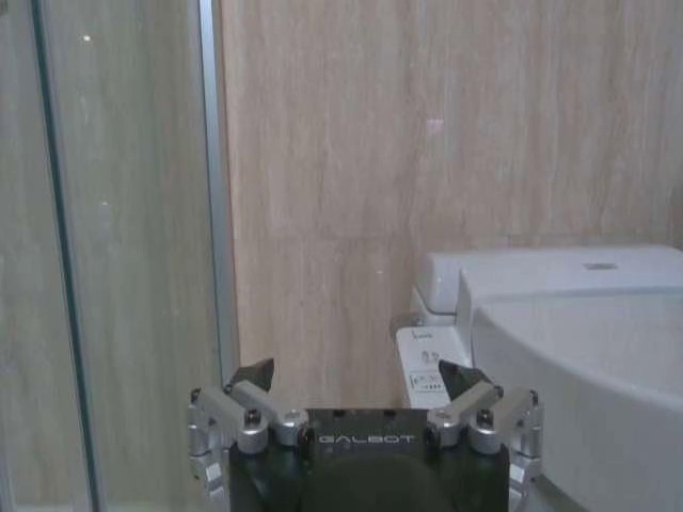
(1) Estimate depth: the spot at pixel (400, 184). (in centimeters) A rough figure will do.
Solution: 72cm.
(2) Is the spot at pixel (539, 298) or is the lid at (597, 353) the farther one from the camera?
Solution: The spot at pixel (539, 298).
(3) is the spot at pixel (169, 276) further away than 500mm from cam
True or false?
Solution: True.
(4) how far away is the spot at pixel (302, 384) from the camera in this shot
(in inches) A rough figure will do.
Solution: 29in.
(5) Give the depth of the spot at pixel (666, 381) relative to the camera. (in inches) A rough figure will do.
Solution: 13in.
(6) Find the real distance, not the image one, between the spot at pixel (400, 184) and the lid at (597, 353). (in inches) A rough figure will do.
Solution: 17in.
